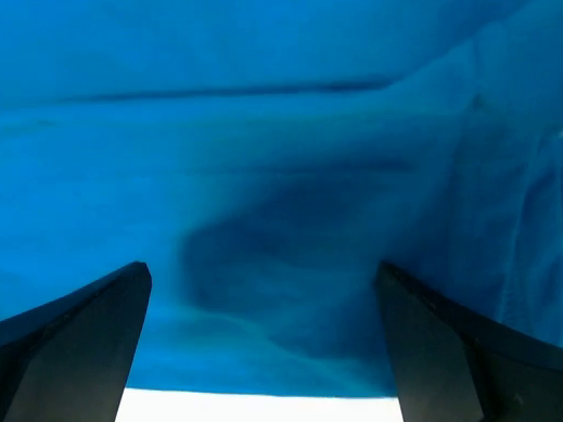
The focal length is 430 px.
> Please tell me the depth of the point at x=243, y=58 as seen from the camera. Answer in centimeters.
Roughly 13.0 centimeters from the viewpoint.
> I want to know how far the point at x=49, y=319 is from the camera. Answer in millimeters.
Looks like 90 millimeters.
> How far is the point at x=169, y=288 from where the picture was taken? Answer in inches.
It's 7.1 inches away.
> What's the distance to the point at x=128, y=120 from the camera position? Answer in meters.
I'd say 0.151 meters.
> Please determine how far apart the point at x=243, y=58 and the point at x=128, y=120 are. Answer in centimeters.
About 5.0 centimeters.
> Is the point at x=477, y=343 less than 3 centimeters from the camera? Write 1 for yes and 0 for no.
0
